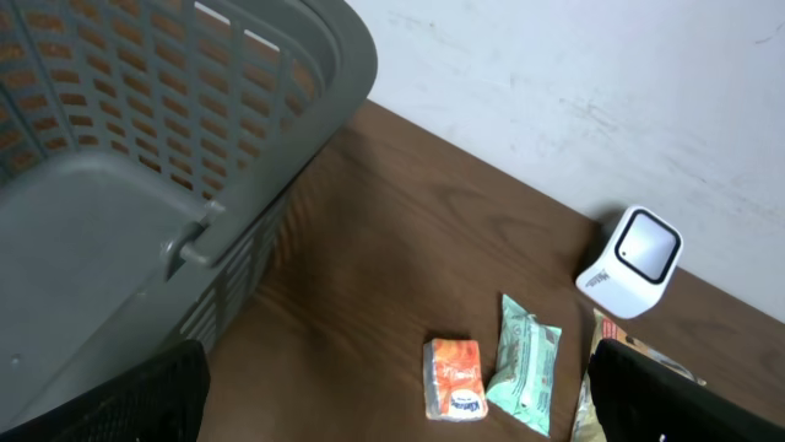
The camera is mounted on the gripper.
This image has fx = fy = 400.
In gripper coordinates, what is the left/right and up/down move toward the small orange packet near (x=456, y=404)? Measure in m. Right by 0.059 m; down by 0.248 m.
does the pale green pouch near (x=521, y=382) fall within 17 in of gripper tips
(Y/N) Y.
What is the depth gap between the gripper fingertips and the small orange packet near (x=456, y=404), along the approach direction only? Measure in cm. About 19.0 cm.
